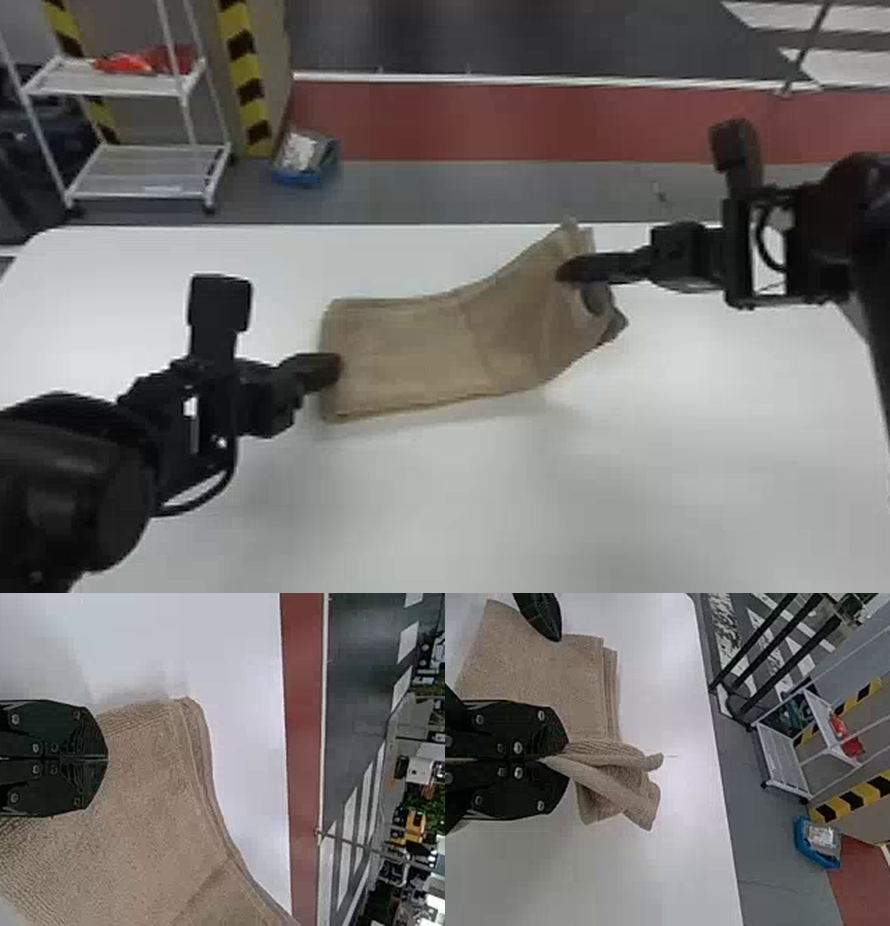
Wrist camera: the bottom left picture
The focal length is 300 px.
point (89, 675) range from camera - 0.7 feet
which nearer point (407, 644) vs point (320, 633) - point (320, 633)
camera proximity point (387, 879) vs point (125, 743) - point (125, 743)
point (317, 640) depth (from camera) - 8.4 feet
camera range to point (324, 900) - 14.3 feet
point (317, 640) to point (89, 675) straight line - 8.9 feet
